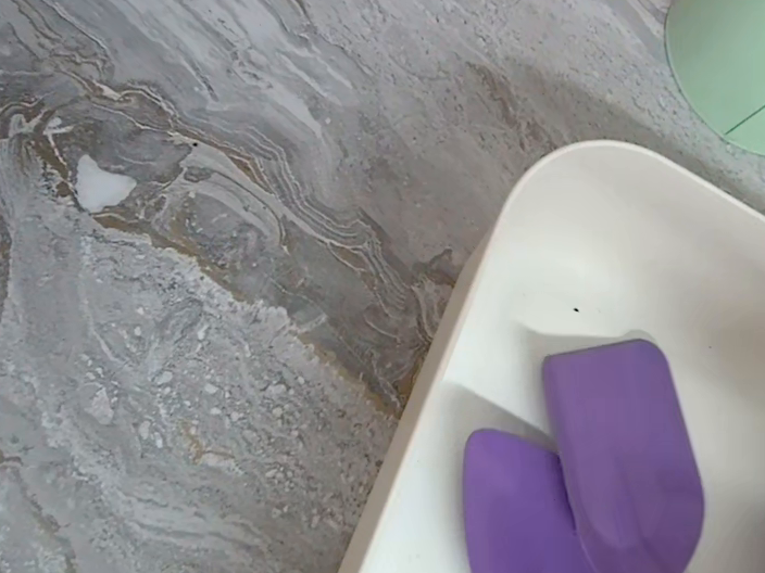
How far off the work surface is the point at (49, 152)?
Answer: 0.0 cm
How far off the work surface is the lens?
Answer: 28.1 cm
